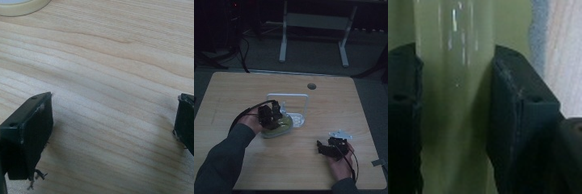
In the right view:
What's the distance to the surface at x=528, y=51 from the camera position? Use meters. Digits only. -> 0.126
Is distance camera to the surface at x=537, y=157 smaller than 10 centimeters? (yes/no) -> yes
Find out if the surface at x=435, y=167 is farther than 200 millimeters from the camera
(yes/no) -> no
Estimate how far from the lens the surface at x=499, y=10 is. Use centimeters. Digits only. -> 11.1
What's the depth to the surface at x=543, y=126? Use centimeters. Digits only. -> 8.2
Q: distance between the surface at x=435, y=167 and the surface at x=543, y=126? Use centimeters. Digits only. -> 3.2
